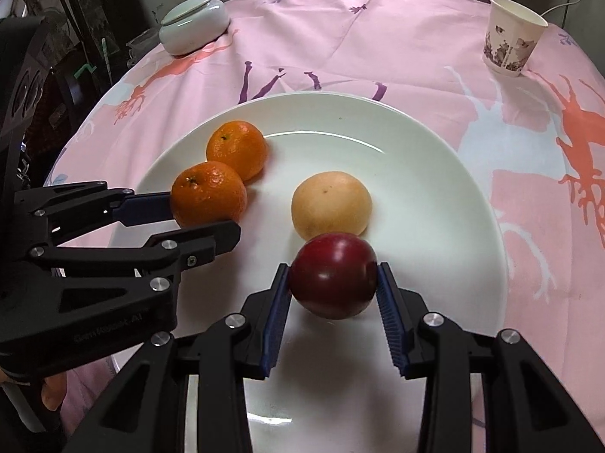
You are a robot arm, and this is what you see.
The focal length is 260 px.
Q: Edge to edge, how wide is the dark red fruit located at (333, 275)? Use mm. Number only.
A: 37
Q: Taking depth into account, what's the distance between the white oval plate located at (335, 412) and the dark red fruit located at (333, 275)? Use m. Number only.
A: 0.082
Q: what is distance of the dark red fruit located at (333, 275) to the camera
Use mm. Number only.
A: 102
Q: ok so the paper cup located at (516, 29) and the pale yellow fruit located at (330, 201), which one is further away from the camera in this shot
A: paper cup
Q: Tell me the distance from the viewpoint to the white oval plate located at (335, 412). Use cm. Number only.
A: 10.8
